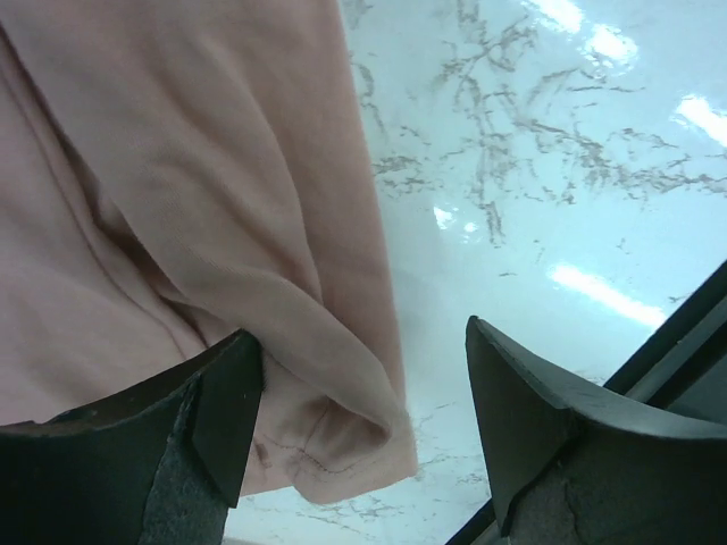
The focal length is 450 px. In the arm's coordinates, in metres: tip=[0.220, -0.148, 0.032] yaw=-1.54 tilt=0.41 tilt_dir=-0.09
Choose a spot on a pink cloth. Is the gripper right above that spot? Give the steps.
Pink cloth: pixel (187, 199)
Where the gripper would land: (363, 309)
Offset right in the picture ≈ -0.053 m
Offset up in the picture ≈ 0.045 m
Picture right, in the arm's axes = (cos(yaw), sin(yaw)) = (cos(-1.54), sin(-1.54)) = (0.031, -1.000)
Picture up, in the arm's axes = (-sin(yaw), cos(yaw)) = (1.000, 0.031)
Move = offset right × picture right + offset up × picture up = -0.053 × (0.031, -1.000) + 0.045 × (1.000, 0.031) = (0.043, 0.054) m
Goal = tip + move = (0.220, -0.148) + (0.043, 0.054) = (0.263, -0.094) m
Distance to move = √(0.043² + 0.054²) = 0.069 m
Lined up (within 0.02 m)? 0.069 ≥ 0.02, so no
